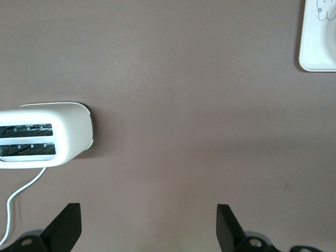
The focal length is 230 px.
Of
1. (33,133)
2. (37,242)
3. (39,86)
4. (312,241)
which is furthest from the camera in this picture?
(312,241)

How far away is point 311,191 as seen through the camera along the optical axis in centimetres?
65.7

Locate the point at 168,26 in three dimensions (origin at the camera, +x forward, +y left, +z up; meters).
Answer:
(0.590, 0.000, 0.253)

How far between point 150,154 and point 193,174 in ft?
0.44

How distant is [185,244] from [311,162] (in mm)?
436

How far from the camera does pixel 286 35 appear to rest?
1.929 ft

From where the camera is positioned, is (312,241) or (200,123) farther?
(312,241)

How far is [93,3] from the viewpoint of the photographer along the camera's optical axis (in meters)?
0.58

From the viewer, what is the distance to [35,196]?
2.231ft

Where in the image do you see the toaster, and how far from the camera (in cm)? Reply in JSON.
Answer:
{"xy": [31, 142], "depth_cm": 50.0}

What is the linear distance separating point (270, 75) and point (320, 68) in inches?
4.95

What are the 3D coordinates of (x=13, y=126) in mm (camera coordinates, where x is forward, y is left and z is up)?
(516, 356, -1)

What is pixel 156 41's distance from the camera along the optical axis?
0.60 m

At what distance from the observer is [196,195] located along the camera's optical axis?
66.8cm

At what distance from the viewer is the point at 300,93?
2.004 feet

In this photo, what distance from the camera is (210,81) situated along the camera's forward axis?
2.006 ft

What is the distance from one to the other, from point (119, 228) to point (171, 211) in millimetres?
169

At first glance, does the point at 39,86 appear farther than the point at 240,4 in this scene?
Yes
